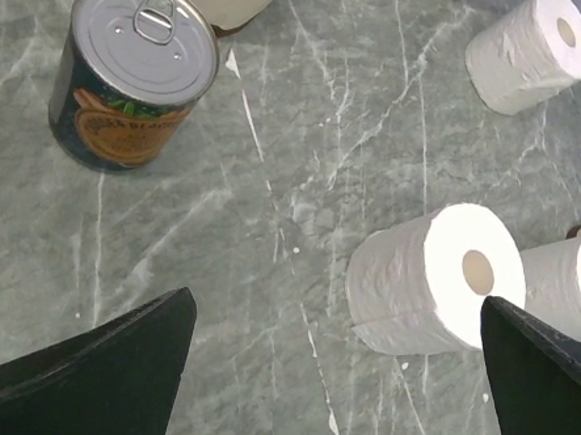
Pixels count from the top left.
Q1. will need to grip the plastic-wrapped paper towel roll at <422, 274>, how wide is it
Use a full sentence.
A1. The width across the plastic-wrapped paper towel roll at <422, 274> works out to 143 millimeters.

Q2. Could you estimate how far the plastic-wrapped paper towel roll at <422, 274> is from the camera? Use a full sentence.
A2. Along the camera's viewing axis, the plastic-wrapped paper towel roll at <422, 274> is 358 millimeters out.

